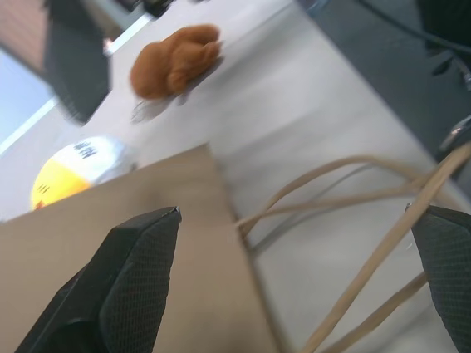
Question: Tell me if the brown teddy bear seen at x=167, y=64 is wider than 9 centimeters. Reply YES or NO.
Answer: NO.

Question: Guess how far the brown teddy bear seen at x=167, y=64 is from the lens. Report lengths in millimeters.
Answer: 339 millimeters.

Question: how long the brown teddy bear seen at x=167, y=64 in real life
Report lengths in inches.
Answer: 4.1 inches.

